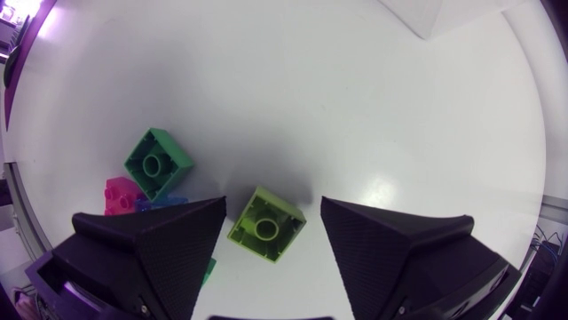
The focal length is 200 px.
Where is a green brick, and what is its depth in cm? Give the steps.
Position in the image: (271, 222)
Opposite edges: (243, 211), (292, 241)
Span in the image = sqrt((292 - 243)^2 + (241 - 211)^2) = 57 px
Real span ≈ 3.2 cm
Depth = focal length * real span / span in the image = 200 * 3.2 / 57 = 11.2 cm
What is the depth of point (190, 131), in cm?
12.2
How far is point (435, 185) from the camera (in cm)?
12.5
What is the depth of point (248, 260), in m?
0.12
